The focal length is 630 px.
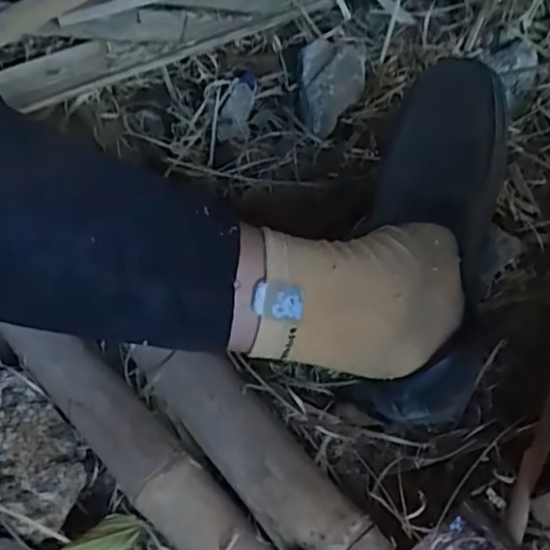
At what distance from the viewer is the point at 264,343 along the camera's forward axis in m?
0.396

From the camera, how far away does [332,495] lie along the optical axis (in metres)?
0.392

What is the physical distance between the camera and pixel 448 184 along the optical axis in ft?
1.456

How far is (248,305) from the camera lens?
37.8 cm

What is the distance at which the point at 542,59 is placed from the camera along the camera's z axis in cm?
58.0

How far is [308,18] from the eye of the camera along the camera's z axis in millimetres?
618

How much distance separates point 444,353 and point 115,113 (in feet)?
1.161

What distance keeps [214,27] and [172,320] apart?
1.070 ft

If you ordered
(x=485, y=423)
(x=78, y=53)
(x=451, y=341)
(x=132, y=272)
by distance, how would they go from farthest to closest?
(x=78, y=53), (x=485, y=423), (x=451, y=341), (x=132, y=272)

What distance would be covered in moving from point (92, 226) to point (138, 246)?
0.027m

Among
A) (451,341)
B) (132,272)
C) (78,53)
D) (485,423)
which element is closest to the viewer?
(132,272)

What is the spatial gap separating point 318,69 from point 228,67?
8.4 cm

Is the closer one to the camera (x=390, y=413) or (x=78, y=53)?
(x=390, y=413)

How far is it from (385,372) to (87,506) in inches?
9.32

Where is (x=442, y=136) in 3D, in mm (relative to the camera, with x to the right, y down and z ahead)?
(119, -98, 446)

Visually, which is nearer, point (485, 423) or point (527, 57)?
point (485, 423)

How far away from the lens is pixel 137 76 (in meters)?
0.565

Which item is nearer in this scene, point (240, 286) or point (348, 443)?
point (240, 286)

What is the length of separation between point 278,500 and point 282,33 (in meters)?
0.428

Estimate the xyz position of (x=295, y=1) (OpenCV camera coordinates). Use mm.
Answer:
(20, -262, 613)

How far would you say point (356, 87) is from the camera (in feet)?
1.932

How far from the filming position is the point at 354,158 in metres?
0.562

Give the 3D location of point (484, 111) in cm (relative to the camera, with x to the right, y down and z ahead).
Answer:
(14.5, -11.2, 43.3)
